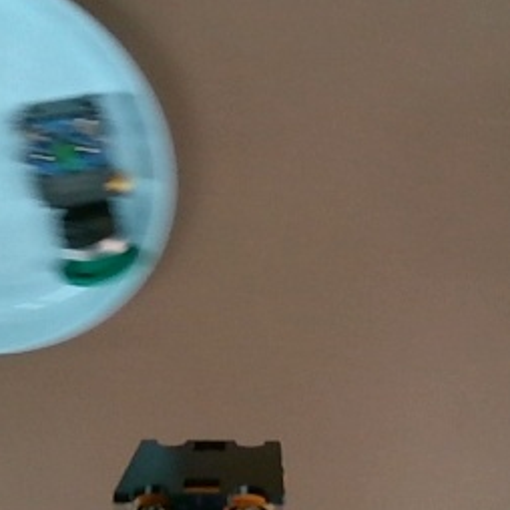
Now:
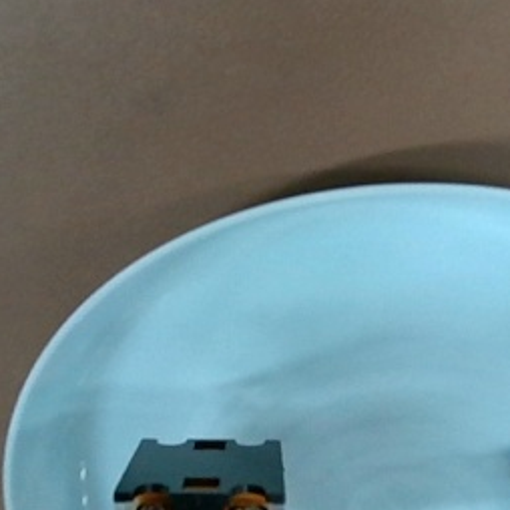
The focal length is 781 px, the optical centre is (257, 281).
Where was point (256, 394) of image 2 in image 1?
out of view
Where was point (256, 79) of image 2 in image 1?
out of view
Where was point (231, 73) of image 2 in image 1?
out of view
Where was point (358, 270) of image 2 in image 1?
out of view
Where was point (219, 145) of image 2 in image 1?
out of view
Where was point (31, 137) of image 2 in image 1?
out of view
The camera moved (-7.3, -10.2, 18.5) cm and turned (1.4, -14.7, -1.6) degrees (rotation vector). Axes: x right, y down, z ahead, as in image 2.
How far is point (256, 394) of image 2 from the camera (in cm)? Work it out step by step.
Same point in image 1: out of view, so can't triangulate
Depth by eye ≈ 17.0 cm
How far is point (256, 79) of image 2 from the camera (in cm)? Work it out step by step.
Same point in image 1: out of view, so can't triangulate
Depth by eye ≈ 13.8 cm
